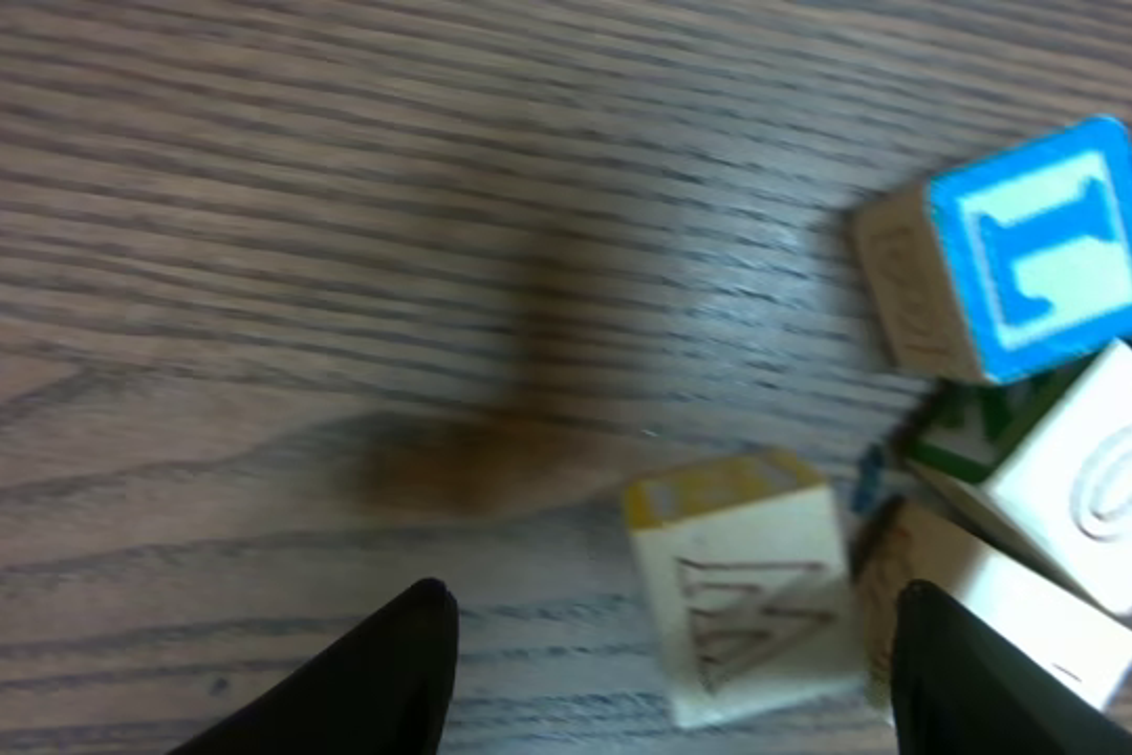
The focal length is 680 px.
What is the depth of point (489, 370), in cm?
12.0
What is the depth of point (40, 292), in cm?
11.3
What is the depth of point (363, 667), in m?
0.069
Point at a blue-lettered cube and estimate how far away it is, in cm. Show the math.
Position in the image: (1009, 252)
Endpoints: (981, 161), (1055, 364)
Apparent size = sqrt((1055 - 981)**2 + (364 - 161)**2) = 216 px
Physical size ~ 3.0 cm
Distance = focal length * physical size / apparent size = 680 * 3.0 / 216 = 9.4 cm
